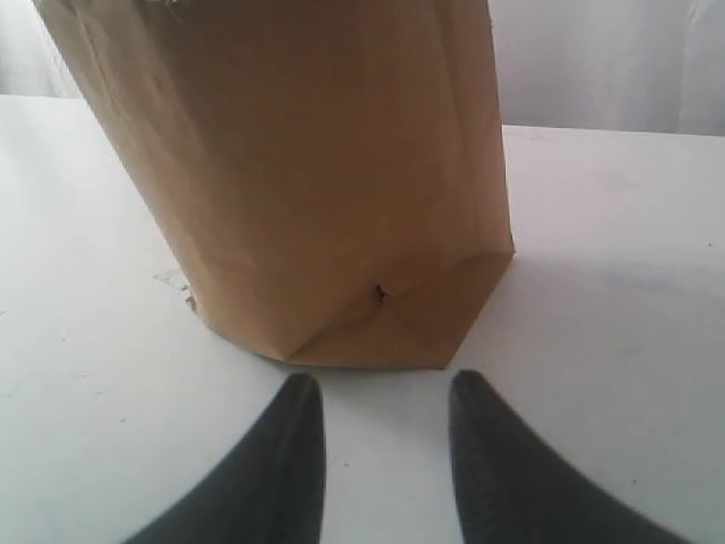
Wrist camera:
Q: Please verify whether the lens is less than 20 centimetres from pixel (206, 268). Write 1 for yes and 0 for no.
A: 0
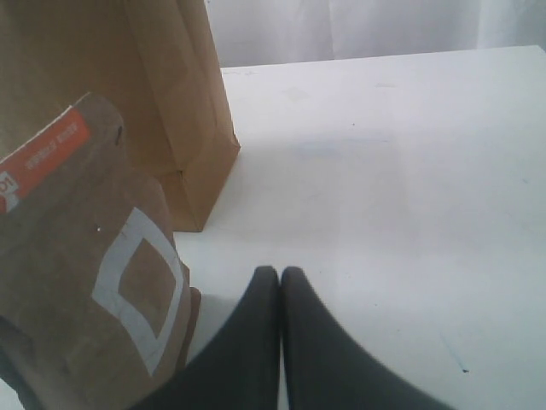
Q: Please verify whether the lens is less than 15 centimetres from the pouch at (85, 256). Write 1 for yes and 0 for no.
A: 0
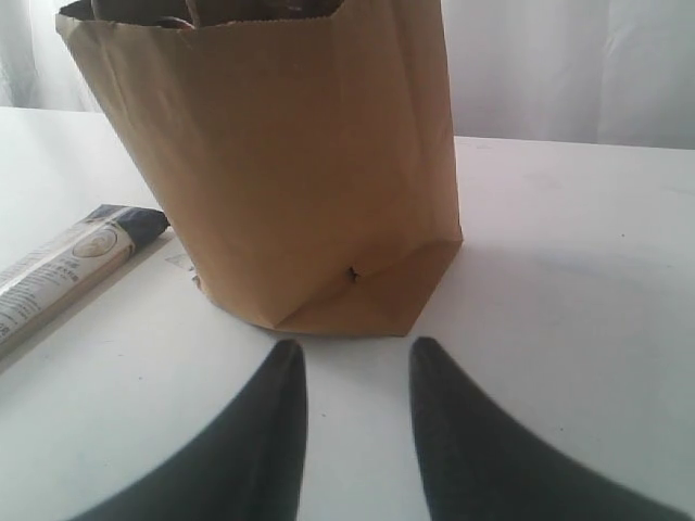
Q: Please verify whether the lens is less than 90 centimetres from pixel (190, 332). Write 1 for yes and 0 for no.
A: 1
